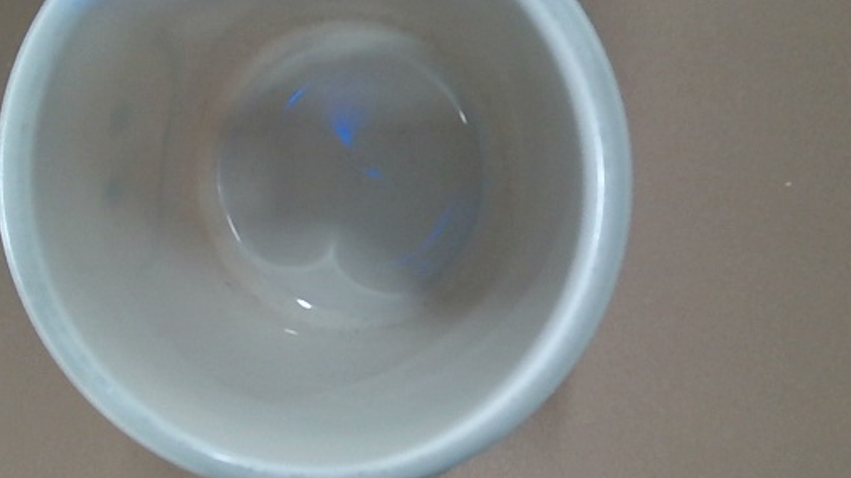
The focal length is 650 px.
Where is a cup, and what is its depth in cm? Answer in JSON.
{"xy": [313, 138], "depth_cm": 17.9}
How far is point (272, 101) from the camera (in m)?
0.176
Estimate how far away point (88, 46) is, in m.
0.104
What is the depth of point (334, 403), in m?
0.125
